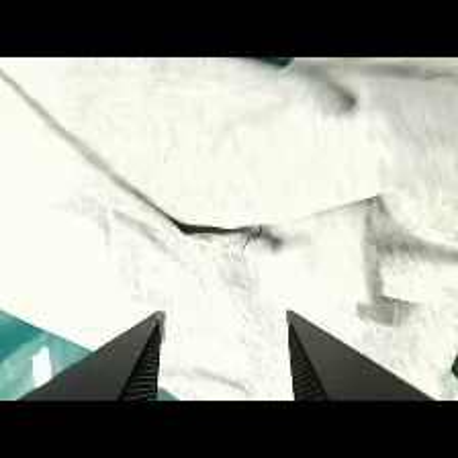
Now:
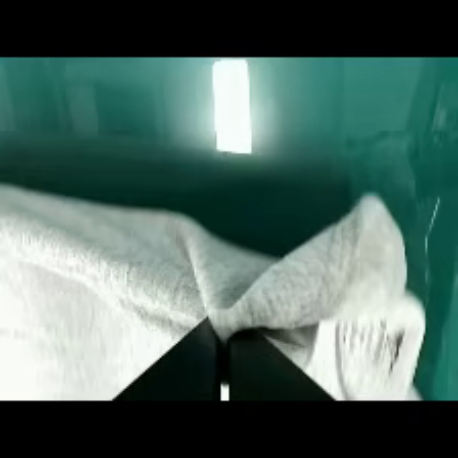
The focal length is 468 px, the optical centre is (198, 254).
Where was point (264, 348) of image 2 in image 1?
on the gripper
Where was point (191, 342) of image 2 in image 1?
on the gripper
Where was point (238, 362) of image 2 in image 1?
on the gripper
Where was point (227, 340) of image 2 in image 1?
on the gripper
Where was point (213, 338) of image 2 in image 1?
on the gripper
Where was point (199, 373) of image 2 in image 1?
on the gripper
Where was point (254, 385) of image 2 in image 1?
on the gripper
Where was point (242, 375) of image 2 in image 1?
on the gripper
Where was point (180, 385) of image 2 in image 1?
on the gripper
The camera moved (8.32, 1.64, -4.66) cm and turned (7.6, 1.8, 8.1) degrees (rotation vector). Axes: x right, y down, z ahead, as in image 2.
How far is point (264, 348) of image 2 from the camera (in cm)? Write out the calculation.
Same point in image 1: it moves with the camera, so can't triangulate
Depth ≈ 13.1 cm
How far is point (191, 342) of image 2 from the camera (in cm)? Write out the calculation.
Same point in image 1: it moves with the camera, so can't triangulate
Depth ≈ 13.6 cm
